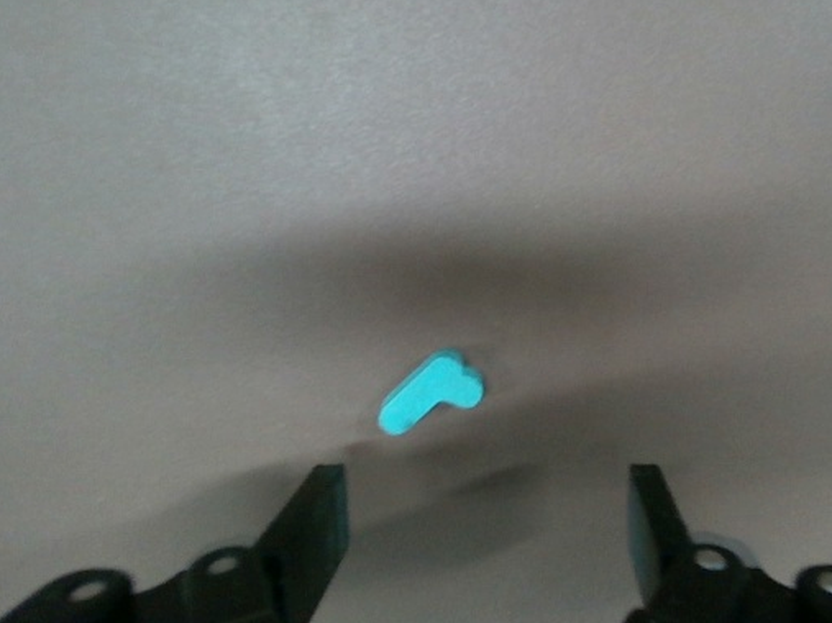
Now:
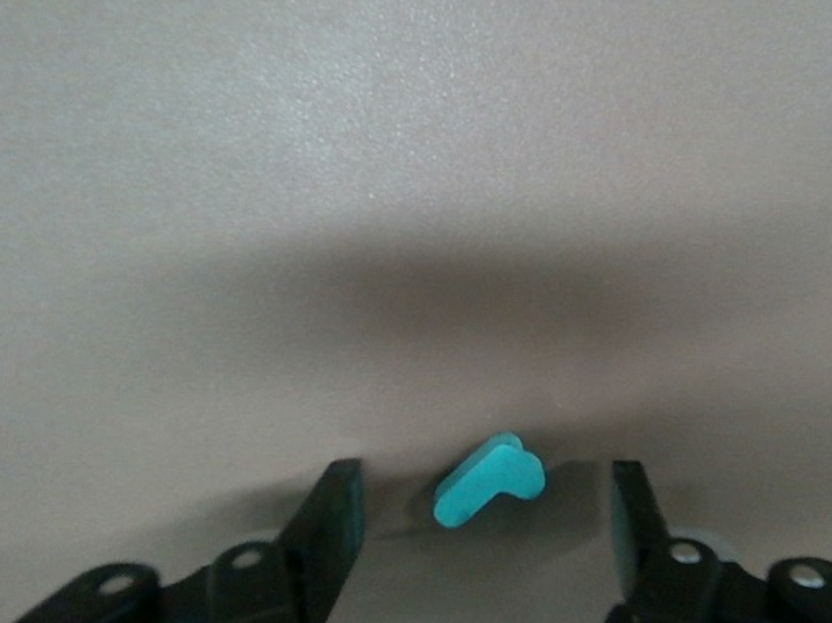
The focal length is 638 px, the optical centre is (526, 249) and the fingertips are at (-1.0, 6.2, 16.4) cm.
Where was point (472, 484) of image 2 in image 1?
[414, 393]
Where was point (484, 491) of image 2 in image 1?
[426, 400]
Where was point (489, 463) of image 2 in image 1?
[430, 375]
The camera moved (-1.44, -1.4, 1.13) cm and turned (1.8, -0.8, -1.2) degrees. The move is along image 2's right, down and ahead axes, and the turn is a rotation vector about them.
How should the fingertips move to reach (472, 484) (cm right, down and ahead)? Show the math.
Same point in image 1: (414, 393)
Lens distortion: small
Corrected for the turn = (414, 393) rotated by (-1.8, 0.8, 1.2) degrees = (419, 412)
Parallax in y = 412 - 484 = -72 px
Pixels from centre = 412 - 249 = 163 px
Depth = (focal length * move down - pixels from centre * move ahead) / parallax = (638 * (-1.4) - 163 * 1.13) / (-72) = (-893.2 - 184.19) / (-72) = -1077.39 / (-72) = 15.0 cm
Right of the camera = (x - centre x) * depth / focal length = (472 - 526) * 15.0 / 638 = -1.3 cm
Down from the camera = (y - centre y) * depth / focal length = (484 - 249) * 15.0 / 638 = 5.5 cm
Offset = (right, down, depth) - fingertips = (-1.3, 5.5, 15.0) - (-1.0, 6.2, 16.4) = (-0.3, -0.7, -1.4) cm
Between the fingers? yes
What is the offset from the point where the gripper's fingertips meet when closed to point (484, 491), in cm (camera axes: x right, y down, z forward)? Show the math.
Same point in image 1: (426, 400)
Lens distortion: small
Corrected for the turn = (426, 400) rotated by (-1.8, 0.8, 1.2) degrees = (431, 419)
Parallax in y = 419 - 491 = -72 px
Pixels from centre = 419 - 249 = 170 px
Depth = (focal length * move down - pixels from centre * move ahead) / parallax = (638 * (-1.4) - 170 * 1.13) / (-72) = (-893.2 - 192.1) / (-72) = -1085.3 / (-72) = 15.1 cm
Right of the camera = (x - centre x) * depth / focal length = (484 - 526) * 15.1 / 638 = -1.0 cm
Down from the camera = (y - centre y) * depth / focal length = (491 - 249) * 15.1 / 638 = 5.7 cm
Offset = (right, down, depth) - fingertips = (-1.0, 5.7, 15.1) - (-1.0, 6.2, 16.4) = (0.0, -0.5, -1.3) cm
Between the fingers? yes
